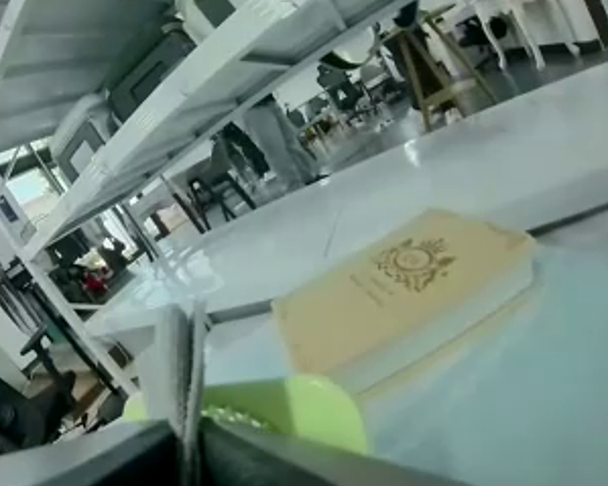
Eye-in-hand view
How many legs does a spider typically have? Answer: Eight legs
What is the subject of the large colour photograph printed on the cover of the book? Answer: The cover does not bear a large colour photograph; it bears a dark crest-like emblem with small text beneath it.
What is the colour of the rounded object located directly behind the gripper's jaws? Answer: The rounded object is bright yellowish green.
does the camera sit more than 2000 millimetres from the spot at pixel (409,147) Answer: No
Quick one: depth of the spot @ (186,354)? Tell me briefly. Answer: The camera is 95 millimetres from the spot @ (186,354).
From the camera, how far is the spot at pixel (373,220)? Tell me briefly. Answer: It's roughly 590 millimetres from the lens.
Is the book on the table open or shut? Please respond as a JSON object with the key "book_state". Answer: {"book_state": "shut"}
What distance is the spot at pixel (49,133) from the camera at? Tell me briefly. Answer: Depth: 999 millimetres.
